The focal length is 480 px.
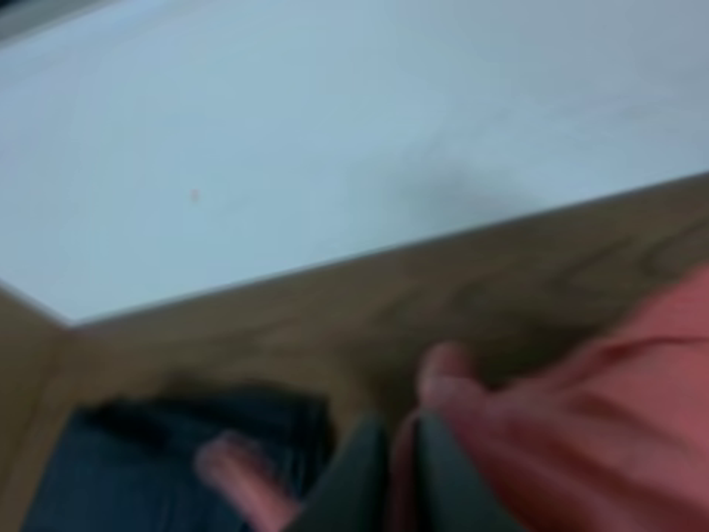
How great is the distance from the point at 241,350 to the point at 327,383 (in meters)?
0.136

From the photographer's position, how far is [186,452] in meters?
0.442

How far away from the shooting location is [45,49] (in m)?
0.413

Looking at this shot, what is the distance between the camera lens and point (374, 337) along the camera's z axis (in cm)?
55.2

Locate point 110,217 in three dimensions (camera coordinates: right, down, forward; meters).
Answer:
(-0.277, -0.055, 0.572)

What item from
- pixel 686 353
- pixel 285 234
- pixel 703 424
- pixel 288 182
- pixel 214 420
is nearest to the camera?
pixel 703 424

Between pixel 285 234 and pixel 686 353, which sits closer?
pixel 686 353

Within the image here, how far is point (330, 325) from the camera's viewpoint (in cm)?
58.6

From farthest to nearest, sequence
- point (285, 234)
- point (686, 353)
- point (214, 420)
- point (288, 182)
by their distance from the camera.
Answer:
point (285, 234)
point (288, 182)
point (214, 420)
point (686, 353)

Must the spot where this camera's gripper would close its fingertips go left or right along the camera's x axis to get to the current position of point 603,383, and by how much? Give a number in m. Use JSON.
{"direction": "right", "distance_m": 0.220}

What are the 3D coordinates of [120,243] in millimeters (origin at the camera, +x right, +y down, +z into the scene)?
(-282, -28, 608)

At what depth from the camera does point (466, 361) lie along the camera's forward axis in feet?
1.614

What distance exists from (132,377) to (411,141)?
482mm

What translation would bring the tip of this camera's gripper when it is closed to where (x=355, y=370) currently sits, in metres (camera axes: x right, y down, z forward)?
(-0.006, 0.082, 0.443)

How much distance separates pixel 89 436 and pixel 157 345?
24.8cm

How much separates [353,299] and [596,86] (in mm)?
350

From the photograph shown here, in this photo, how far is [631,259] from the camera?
19.03 inches

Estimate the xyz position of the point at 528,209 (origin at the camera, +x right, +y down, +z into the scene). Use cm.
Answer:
(20.7, -6.8, 55.5)

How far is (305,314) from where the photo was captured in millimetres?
612

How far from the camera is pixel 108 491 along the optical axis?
16.76 inches

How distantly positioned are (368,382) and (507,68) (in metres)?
0.342

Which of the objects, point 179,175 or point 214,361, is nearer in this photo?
point 179,175

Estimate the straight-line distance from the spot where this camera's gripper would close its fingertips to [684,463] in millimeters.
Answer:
393

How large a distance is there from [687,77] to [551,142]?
5.17 inches

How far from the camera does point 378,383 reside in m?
0.516

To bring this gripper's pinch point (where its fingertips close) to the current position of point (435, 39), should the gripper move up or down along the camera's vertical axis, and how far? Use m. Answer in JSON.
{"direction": "up", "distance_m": 0.223}
